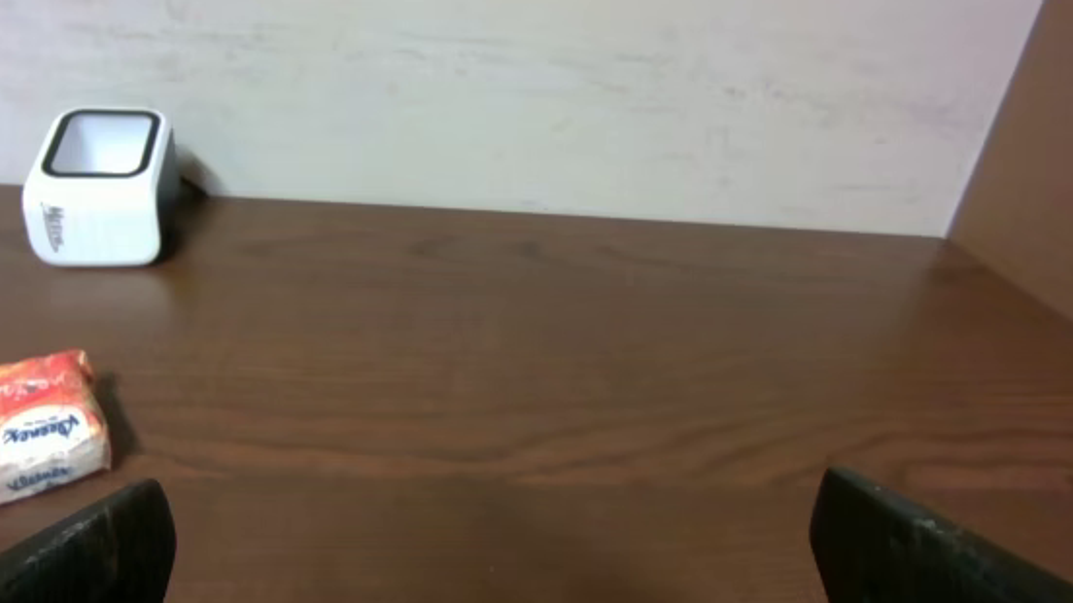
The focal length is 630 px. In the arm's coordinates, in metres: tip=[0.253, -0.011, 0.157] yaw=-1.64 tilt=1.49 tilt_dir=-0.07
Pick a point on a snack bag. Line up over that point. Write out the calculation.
Snack bag: pixel (43, 440)
Where the gripper would land: below the image
Gap right in the image ≈ -0.190 m
Gap up in the image ≈ 0.146 m
Image right, in the arm's axes = (cos(yaw), sin(yaw)) = (cos(-1.64), sin(-1.64)) = (-0.069, -0.998)
Image up, in the arm's axes = (-sin(yaw), cos(yaw)) = (0.998, -0.069)
Move = gap right * image right + gap up * image up = -0.190 * (-0.069, -0.998) + 0.146 * (0.998, -0.069) = (0.159, 0.180) m
Goal = tip + move = (0.253, -0.011) + (0.159, 0.180) = (0.412, 0.169) m
Distance to move = sqrt(0.159^2 + 0.180^2) = 0.240 m
Lined up to begin with (within 0.02 m)? 0.240 >= 0.02, so no
